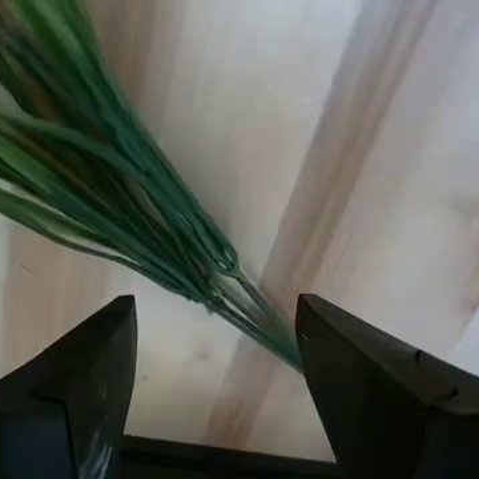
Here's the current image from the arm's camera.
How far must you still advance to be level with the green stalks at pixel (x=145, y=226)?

37 millimeters in the pointing direction.

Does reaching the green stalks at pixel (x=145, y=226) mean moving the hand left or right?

I'm going with left.

